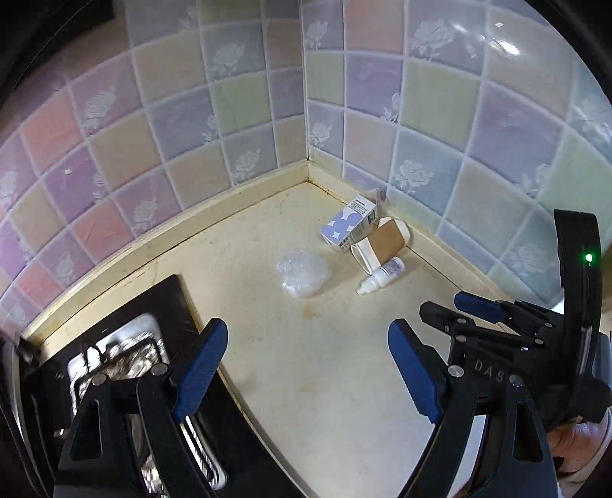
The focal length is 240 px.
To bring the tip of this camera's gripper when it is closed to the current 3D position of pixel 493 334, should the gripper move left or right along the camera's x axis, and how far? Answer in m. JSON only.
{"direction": "right", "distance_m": 0.110}

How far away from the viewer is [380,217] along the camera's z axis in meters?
0.363

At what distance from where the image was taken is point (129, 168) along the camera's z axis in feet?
0.835

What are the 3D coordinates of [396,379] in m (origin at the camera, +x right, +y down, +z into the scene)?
(0.103, 0.136, 0.223)

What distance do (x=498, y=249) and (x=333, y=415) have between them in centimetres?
27.8

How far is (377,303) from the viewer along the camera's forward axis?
28.5 centimetres

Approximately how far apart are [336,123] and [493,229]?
0.962 ft

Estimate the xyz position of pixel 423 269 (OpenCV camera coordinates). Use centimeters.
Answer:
(17.6, 1.8, 31.6)

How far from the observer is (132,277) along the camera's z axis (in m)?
0.322

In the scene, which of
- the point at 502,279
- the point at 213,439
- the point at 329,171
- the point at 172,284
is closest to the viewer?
the point at 213,439

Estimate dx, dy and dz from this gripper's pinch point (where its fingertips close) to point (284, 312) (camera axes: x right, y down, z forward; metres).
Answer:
(-0.024, 0.033, 0.152)

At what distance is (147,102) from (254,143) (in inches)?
7.79

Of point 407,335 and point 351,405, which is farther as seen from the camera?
point 351,405

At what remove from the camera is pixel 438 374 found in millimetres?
70

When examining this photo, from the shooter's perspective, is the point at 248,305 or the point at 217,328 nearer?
the point at 217,328

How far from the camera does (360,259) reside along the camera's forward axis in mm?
332

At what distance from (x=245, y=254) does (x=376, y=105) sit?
0.954 ft

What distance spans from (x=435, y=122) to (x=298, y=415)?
364mm

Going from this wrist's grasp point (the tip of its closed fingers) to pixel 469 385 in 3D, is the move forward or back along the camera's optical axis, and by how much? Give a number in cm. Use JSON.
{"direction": "back", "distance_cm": 6.9}

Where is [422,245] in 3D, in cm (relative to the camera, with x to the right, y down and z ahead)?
(17.8, -1.8, 32.4)

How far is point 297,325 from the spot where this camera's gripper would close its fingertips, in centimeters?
14.9

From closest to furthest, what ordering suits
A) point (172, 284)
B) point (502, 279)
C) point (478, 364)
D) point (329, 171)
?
point (478, 364) → point (502, 279) → point (172, 284) → point (329, 171)

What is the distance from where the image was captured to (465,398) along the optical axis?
5.6cm

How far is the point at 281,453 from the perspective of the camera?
0.177 meters

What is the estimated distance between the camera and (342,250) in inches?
13.29

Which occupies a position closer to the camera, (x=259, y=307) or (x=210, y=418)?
(x=210, y=418)

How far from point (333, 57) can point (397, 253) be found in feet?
1.067
